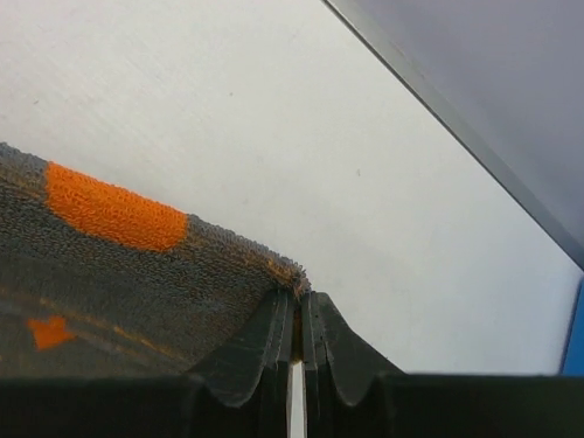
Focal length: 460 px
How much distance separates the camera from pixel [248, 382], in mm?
73 millimetres from the camera.
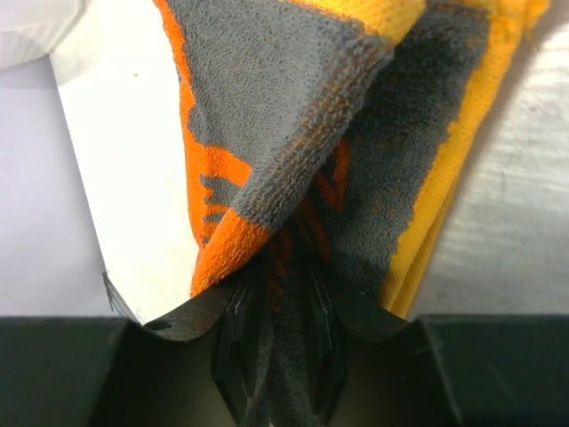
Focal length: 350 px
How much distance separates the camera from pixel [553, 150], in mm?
76 millimetres from the camera.
